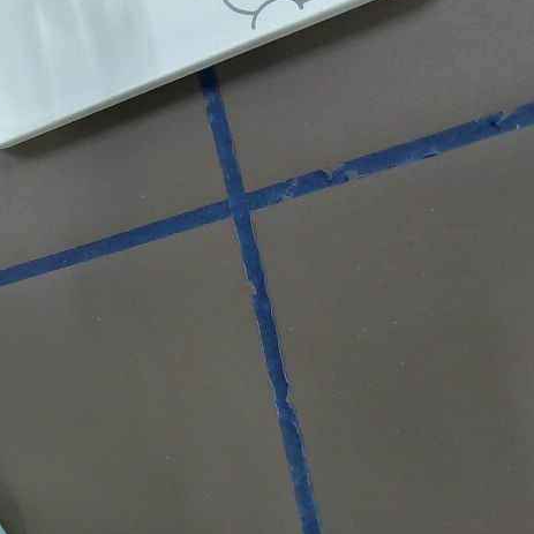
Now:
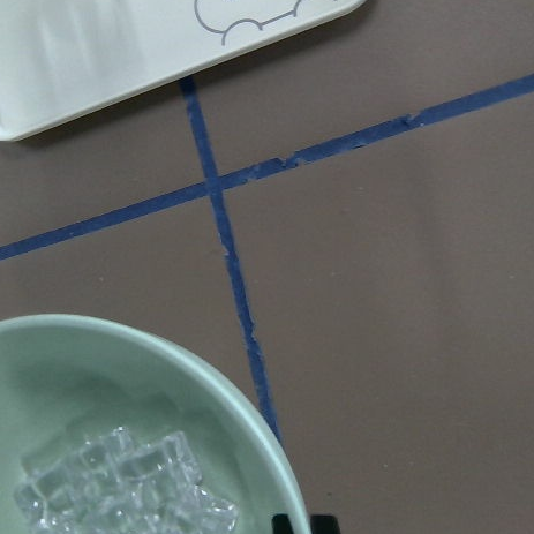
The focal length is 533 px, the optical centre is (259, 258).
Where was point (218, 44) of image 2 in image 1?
[247, 28]
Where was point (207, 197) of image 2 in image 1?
[230, 219]
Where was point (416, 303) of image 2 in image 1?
[510, 366]
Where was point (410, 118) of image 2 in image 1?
[501, 117]
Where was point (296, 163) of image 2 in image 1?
[347, 176]
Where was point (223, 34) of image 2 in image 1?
[253, 15]
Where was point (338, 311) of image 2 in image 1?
[401, 373]
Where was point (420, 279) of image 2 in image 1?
[515, 334]
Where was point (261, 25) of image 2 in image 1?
[301, 3]
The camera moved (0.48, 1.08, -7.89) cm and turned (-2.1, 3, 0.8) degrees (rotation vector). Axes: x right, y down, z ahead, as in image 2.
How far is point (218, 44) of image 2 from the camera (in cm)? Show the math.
Match in image 1: (247, 28)
Lens distortion: small
Corrected for the turn = (247, 28) rotated by (2.1, -3, -0.8) degrees = (215, 4)
Disparity in y = 4 - 44 = -40 px
Pixels from centre = 4 - 258 = -254 px
Depth = (focal length * move down - pixels from centre * move ahead) / disparity = (533 * 1.08 - (-254) * (-7.89)) / (-40) = (575.64 - 2004.06) / (-40) = -1428.42 / (-40) = 35.7 cm
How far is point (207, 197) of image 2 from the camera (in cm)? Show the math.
Match in image 1: (230, 219)
Lens distortion: small
Corrected for the turn = (230, 219) rotated by (2.1, -3, -0.8) degrees = (201, 200)
Disparity in x = 201 - 207 = -6 px, too small to triangulate
Depth ~ 36.3 cm
